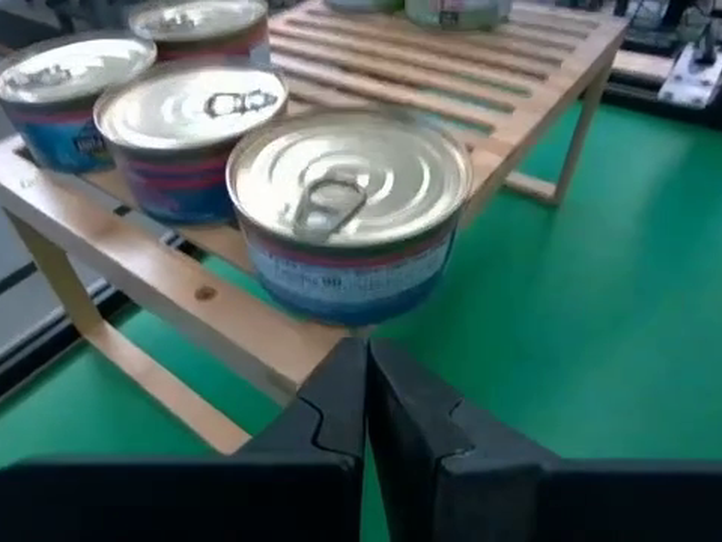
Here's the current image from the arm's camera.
Operator: Of the tin near [348, 178] and the silver-topped can near [175, 119], which one is farther from the camera?
Robot: the silver-topped can
Operator: For a two-finger grasp, how wide is the tin near [348, 178] (cm)?
Robot: 7.1 cm
Operator: Find the distance between the printed label near [325, 285] and the camera. Use cm.
Robot: 15.7 cm
